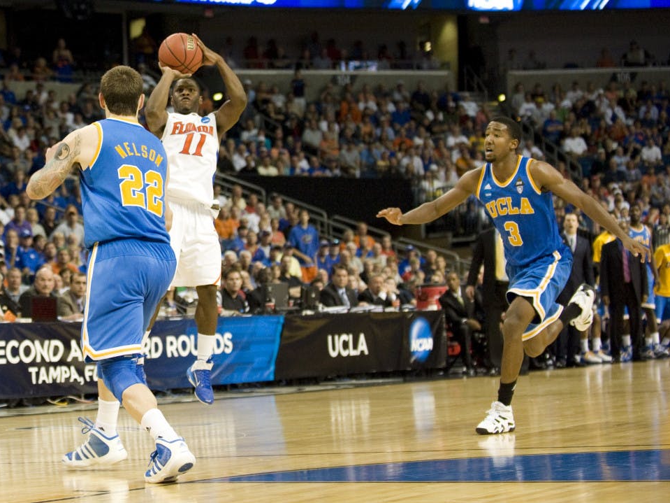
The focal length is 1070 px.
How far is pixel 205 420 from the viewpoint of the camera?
27.3ft

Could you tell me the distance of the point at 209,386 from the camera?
7547 mm

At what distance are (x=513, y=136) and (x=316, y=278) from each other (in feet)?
23.0

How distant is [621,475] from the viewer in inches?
183

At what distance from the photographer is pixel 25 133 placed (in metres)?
17.9

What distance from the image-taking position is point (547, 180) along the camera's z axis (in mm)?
7410

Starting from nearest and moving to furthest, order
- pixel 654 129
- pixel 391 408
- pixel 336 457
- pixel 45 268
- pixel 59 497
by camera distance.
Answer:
1. pixel 59 497
2. pixel 336 457
3. pixel 391 408
4. pixel 45 268
5. pixel 654 129

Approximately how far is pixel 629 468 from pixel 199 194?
151 inches

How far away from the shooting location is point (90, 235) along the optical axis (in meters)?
5.26

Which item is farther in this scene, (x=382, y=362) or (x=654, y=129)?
(x=654, y=129)

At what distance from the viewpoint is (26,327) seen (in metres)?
10.3

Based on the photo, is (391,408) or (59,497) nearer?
(59,497)

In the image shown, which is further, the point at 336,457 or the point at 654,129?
the point at 654,129

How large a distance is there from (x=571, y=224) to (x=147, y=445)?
8284mm

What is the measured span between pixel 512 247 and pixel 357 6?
18.2 metres

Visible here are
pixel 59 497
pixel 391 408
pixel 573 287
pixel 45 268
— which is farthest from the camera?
pixel 573 287

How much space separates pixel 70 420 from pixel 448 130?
17809 mm

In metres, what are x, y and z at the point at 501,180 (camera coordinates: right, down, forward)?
(1.18, -0.50, 7.53)

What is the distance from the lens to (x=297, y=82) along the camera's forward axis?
82.6 feet

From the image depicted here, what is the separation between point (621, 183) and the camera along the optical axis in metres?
24.2

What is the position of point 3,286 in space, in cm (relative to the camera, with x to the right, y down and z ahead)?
(-376, 40, 1210)

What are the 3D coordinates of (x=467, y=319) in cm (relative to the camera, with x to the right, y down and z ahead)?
(176, 90, 1413)

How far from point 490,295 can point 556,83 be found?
55.5 feet
